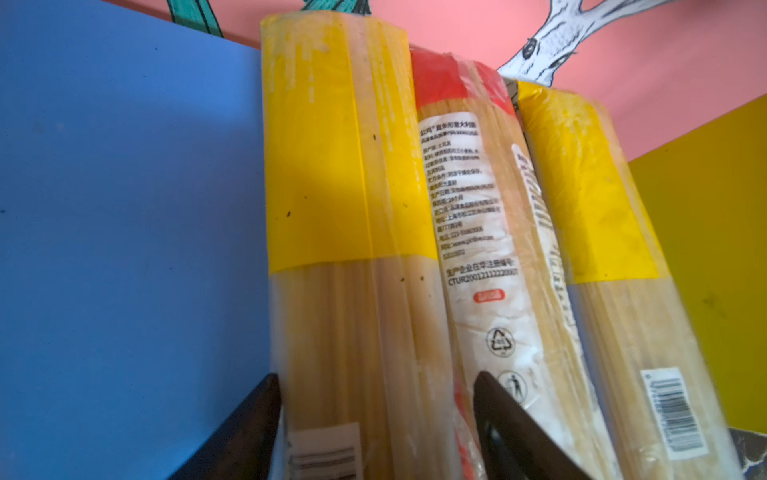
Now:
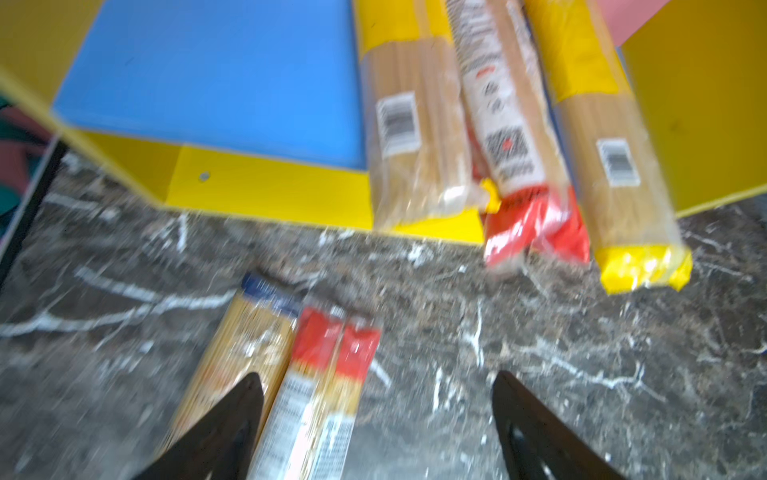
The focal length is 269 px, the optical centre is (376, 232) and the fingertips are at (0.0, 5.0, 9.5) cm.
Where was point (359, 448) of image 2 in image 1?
out of view
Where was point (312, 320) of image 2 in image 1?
out of view
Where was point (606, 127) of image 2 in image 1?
[649, 343]
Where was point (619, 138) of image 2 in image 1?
[670, 367]
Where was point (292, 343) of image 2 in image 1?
out of view
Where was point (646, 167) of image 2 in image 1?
[706, 407]
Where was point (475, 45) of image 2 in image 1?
[469, 231]
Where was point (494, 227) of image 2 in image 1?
out of view
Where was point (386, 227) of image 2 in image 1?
out of view
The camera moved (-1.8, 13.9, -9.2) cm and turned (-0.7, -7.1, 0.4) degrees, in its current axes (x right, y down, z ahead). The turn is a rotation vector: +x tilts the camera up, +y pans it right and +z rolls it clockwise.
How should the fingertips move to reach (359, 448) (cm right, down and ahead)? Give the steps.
In image 1: out of view, so can't triangulate
Depth ≈ 26.2 cm
Right of the camera ≈ -1.7 cm
Down from the camera ≈ 19.7 cm
Offset = (right, down, depth) - fingertips = (-1.7, 19.7, 26.2) - (0.0, 5.0, 9.5) = (-1.7, 14.7, 16.7) cm
Between the fingers? no
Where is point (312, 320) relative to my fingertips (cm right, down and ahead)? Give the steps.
In image 1: out of view, so can't triangulate
Depth ≈ 26.1 cm
Right of the camera ≈ -6.2 cm
Down from the camera ≈ 7.9 cm
Offset = (right, down, depth) - fingertips = (-6.2, 7.9, 26.1) - (0.0, 5.0, 9.5) = (-6.2, 2.9, 16.6) cm
Between the fingers? no
